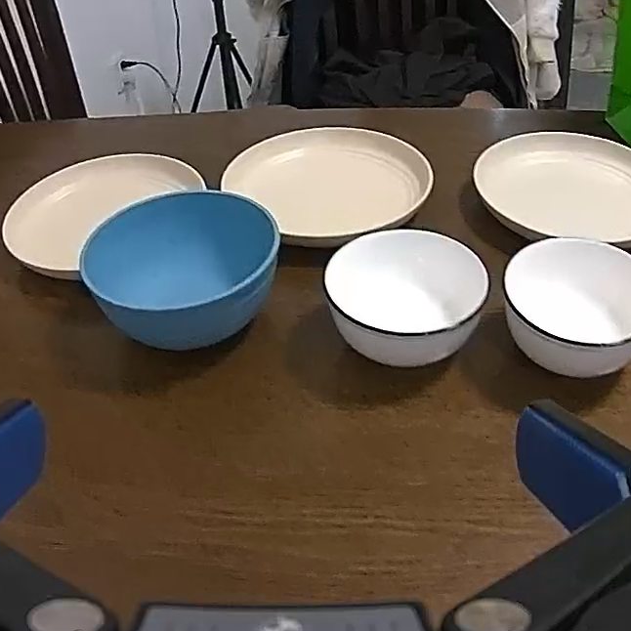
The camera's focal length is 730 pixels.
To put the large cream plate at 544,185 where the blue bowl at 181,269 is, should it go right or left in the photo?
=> Left.
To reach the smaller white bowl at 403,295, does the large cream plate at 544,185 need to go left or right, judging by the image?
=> Left.
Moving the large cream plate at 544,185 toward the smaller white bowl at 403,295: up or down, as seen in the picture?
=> Down.
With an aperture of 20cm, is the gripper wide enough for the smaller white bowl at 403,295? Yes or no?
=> Yes.
